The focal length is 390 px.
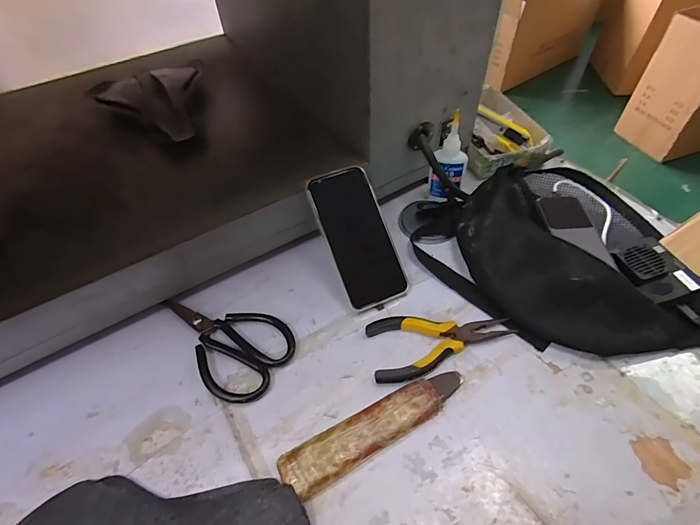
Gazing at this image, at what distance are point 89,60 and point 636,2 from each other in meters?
2.493

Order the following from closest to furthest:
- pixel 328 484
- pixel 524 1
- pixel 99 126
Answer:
pixel 328 484, pixel 99 126, pixel 524 1

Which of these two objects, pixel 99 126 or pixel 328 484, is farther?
pixel 99 126

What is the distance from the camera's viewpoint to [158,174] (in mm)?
480

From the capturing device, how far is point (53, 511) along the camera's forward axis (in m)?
0.331

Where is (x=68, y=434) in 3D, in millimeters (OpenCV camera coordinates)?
(-278, 169, 383)

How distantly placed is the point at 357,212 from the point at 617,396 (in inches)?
12.83

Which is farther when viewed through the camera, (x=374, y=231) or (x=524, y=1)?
(x=524, y=1)

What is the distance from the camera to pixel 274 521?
0.320 metres

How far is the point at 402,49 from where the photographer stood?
41.0cm

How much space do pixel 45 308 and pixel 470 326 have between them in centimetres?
43.5

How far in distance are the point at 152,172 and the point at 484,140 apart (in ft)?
1.538

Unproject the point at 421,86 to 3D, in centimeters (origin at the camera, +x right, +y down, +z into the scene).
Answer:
(8.5, -20.9, 46.2)

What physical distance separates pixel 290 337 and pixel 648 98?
2125mm

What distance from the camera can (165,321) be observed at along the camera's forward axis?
454mm

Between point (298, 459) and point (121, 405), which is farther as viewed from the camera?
point (121, 405)

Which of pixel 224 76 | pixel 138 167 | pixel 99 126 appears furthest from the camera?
pixel 224 76

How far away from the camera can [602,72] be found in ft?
7.283

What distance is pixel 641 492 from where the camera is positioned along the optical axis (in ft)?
1.084

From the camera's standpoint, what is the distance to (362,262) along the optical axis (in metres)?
0.453

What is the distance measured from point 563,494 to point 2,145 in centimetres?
80.3

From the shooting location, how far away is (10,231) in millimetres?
439

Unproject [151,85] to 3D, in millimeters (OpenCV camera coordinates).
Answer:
(-309, -276, 604)
